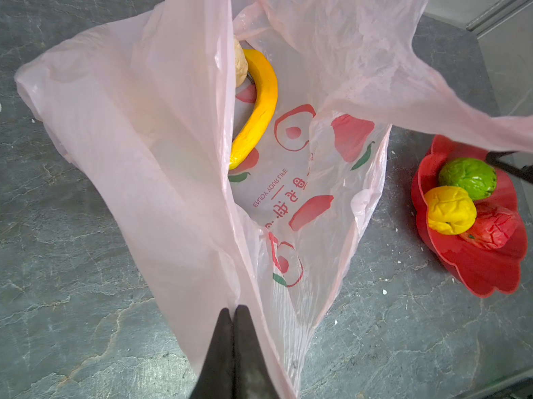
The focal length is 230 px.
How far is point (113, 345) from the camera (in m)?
0.23
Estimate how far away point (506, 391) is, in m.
0.38
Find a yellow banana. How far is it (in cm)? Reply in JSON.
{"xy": [260, 69], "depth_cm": 32.6}
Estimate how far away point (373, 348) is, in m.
0.32
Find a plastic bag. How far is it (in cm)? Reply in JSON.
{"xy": [285, 237], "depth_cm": 28.9}
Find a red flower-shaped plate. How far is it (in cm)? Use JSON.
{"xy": [487, 269], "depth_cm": 38.1}
